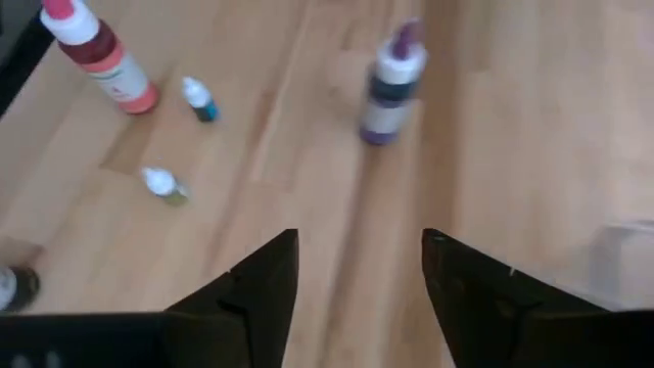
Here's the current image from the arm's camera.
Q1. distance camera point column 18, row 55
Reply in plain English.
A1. About 30.6 centimeters from the camera.

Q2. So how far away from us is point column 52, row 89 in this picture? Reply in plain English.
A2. It's 29.7 centimeters away.

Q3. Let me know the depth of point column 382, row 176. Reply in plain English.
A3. 27.9 centimeters or so.

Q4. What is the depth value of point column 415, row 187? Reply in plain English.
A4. Approximately 27.7 centimeters.

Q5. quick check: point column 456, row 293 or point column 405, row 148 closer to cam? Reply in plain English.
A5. point column 456, row 293

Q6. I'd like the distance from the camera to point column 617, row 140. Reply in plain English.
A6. Point column 617, row 140 sits about 29.8 centimeters away.

